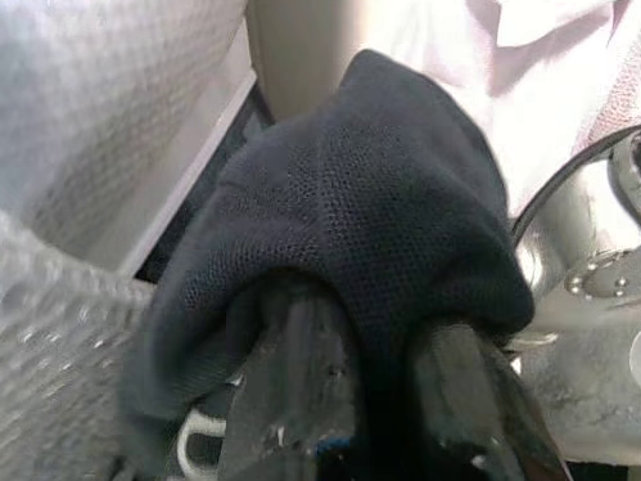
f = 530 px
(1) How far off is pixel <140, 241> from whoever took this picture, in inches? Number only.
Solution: 12.2
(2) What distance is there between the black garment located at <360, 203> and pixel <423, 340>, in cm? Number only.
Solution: 2.2
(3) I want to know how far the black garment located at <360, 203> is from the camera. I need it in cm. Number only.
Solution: 7.9
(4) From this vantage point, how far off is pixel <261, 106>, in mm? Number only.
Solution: 437
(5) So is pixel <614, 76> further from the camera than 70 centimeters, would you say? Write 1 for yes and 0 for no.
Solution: 0
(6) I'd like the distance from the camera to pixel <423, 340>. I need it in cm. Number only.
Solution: 7.3
